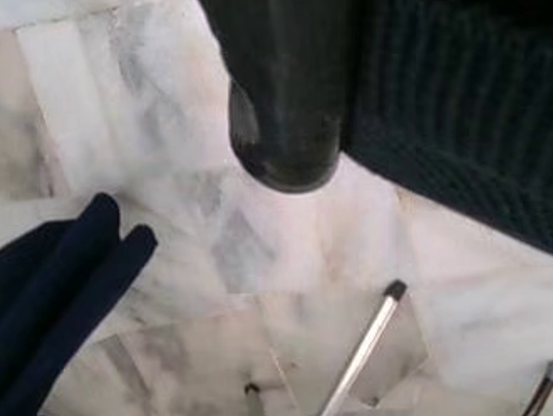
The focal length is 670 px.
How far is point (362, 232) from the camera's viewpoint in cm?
102.5

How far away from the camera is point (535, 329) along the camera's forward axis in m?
1.047

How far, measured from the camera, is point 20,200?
1198mm

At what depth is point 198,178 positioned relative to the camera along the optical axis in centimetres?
105.3

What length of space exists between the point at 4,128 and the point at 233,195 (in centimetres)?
39.5

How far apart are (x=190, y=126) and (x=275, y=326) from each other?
0.420m

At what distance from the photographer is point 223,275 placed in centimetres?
117.2

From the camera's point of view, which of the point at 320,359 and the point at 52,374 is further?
the point at 320,359

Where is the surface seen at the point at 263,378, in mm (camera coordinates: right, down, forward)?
(-23, 333, 1316)

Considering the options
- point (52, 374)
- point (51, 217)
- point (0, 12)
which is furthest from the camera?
point (51, 217)

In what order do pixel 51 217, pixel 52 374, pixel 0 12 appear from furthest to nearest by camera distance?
pixel 51 217 > pixel 0 12 > pixel 52 374

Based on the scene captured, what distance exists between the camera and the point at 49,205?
118.6 centimetres

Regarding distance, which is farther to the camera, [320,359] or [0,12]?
[320,359]

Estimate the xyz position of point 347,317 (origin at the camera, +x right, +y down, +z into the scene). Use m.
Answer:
(0.124, 0.188, 1.149)

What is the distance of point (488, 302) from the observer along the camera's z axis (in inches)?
40.97

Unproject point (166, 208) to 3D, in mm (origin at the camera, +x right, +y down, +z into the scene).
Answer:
(-179, 1, 1110)

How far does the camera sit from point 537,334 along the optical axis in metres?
1.051

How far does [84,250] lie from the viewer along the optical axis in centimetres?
93.1

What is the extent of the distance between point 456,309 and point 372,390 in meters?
0.274

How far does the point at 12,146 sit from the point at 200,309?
43.1 cm

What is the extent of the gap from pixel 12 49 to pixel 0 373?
0.481 meters

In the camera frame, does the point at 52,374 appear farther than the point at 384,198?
No

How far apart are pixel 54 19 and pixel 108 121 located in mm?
167
